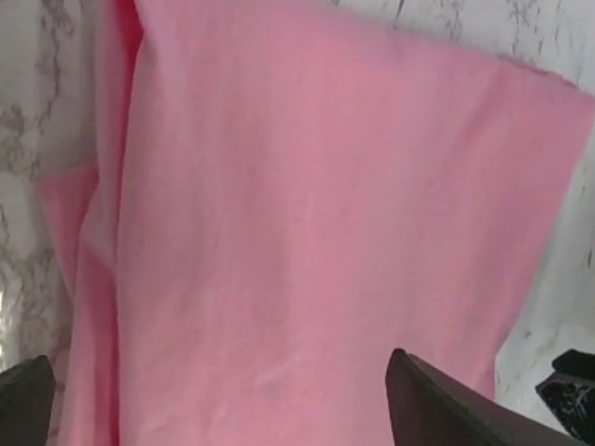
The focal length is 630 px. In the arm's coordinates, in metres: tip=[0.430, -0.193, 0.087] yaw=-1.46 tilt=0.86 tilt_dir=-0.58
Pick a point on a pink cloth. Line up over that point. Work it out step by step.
Pink cloth: pixel (326, 188)
Going straight down, the gripper lands at: (138, 332)
Gap right in the image ≈ 0.076 m
Gap up in the image ≈ 0.036 m
Image right, in the arm's axes = (cos(yaw), sin(yaw)) = (cos(-1.46), sin(-1.46)) = (0.111, -0.994)
Image up, in the arm's axes = (-sin(yaw), cos(yaw)) = (0.994, 0.111)
Move = gap right × image right + gap up × image up = 0.076 × (0.111, -0.994) + 0.036 × (0.994, 0.111) = (0.044, -0.072) m
Target = tip + move = (0.430, -0.193) + (0.044, -0.072) = (0.474, -0.265) m
Length of the move = √(0.044² + (-0.072)²) = 0.084 m
Lined up before moving (within 0.02 m)? 0.084 ≥ 0.02, so no
